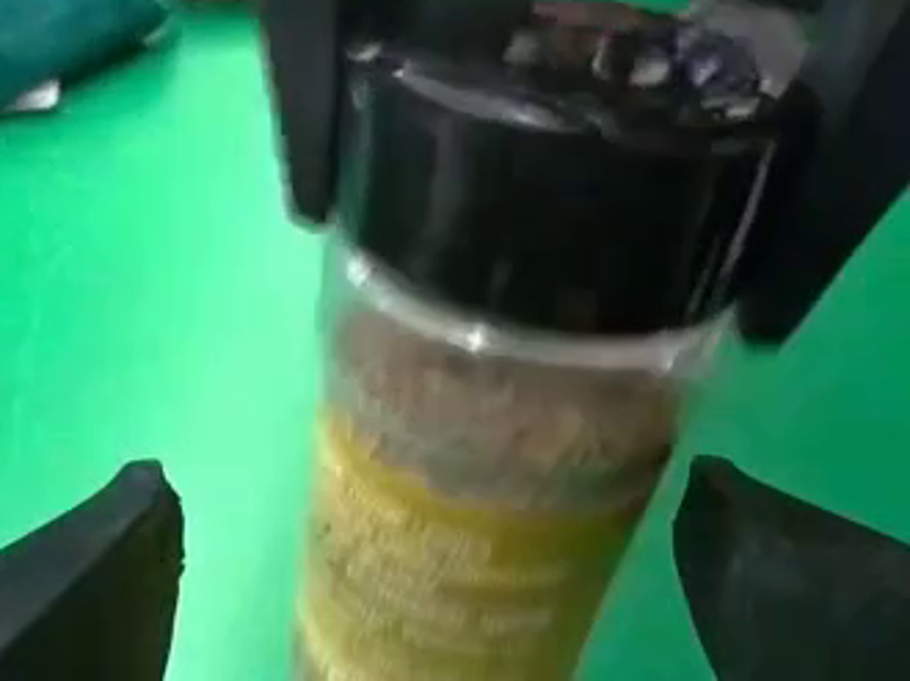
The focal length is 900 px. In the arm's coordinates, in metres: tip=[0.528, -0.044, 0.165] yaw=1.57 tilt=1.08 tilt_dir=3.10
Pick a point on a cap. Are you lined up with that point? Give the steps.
Cap: at (558, 155)
Where the gripper would land if lowered vertically: (427, 509)
Error right in the picture: about 0.004 m
Error up in the picture: about 0.000 m
Picture right, in the arm's axes = (cos(yaw), sin(yaw)) = (cos(1.57), sin(1.57)) = (0.001, 1.000)
Picture up, in the arm's axes = (-sin(yaw), cos(yaw)) = (-1.000, 0.001)
Move = error right * picture right + error up * picture up = 0.004 * (0.001, 1.000) + 0.000 * (-1.000, 0.001) = (0.000, 0.004) m
New position = tip + move = (0.528, -0.044) + (0.000, 0.004) = (0.528, -0.040) m
Length of the move = sqrt(0.000^2 + 0.004^2) = 0.004 m
Lined up (within 0.02 m)? 0.004 < 0.02, so yes
